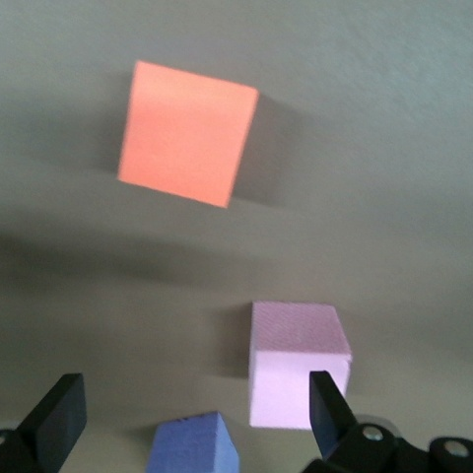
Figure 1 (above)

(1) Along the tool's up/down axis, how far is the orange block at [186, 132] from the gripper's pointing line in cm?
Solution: up: 10.9 cm
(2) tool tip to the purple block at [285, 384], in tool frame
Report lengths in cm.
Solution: right: 5.1 cm, down: 4.2 cm, forward: 7.3 cm
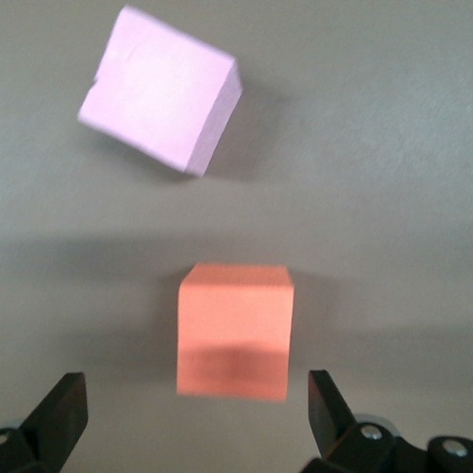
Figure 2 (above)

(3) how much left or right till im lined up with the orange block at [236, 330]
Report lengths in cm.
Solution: right: 1.8 cm
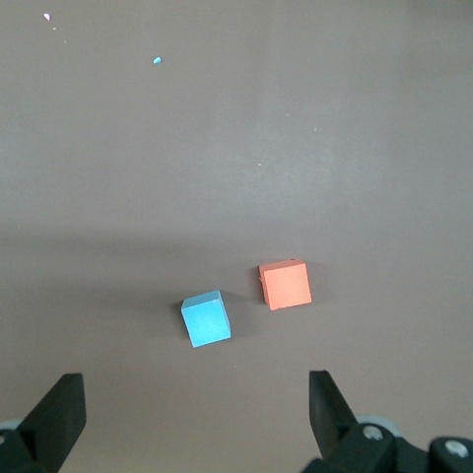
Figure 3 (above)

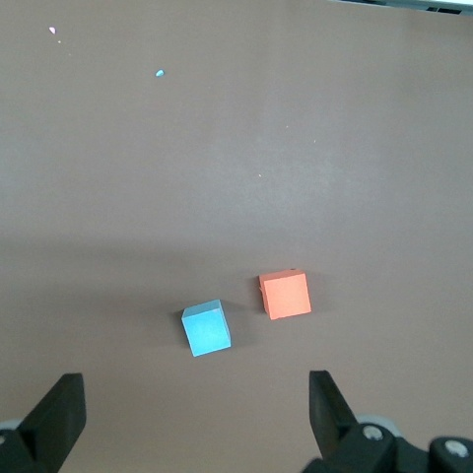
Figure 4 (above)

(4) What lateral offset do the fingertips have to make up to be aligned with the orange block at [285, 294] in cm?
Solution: right: 10.5 cm
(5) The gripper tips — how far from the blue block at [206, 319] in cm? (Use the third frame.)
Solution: 40.0 cm
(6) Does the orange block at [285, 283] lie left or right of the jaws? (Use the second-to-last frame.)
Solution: right
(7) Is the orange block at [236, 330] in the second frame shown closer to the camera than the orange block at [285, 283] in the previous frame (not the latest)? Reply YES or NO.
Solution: YES
